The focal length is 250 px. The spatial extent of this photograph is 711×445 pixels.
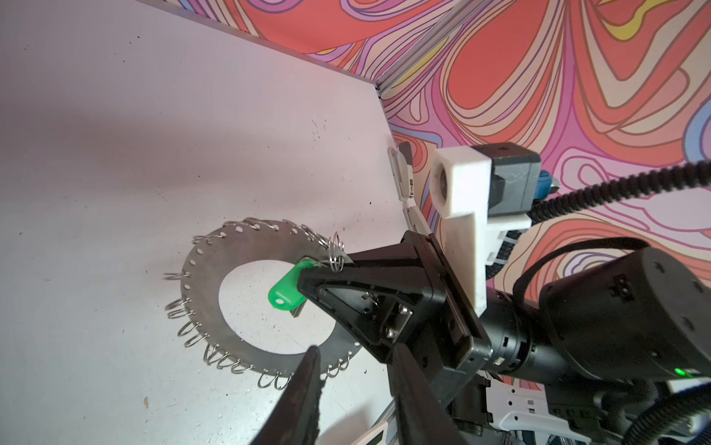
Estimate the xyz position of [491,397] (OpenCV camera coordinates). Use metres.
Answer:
(0.224, 0.277, 0.413)

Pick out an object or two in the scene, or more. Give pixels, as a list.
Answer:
- key ring (204, 284)

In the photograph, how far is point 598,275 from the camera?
0.149m

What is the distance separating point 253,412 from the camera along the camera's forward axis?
12.48 inches

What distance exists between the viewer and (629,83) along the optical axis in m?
0.482

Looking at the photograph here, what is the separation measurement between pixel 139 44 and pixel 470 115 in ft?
2.304

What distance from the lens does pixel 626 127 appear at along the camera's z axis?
49.3 cm

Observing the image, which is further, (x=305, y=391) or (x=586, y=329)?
(x=586, y=329)

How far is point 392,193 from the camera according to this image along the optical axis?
0.677 m

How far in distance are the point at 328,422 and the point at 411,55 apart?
0.865m

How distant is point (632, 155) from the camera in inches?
19.36

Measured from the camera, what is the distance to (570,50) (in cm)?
53.3

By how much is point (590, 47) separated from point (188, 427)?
0.894 meters

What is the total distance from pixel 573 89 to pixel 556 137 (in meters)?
0.092

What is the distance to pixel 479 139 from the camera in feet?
2.207

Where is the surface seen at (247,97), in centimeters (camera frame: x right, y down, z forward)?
(-19.7, -20.6, 45.0)

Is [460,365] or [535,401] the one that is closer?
[460,365]

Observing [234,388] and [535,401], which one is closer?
[234,388]
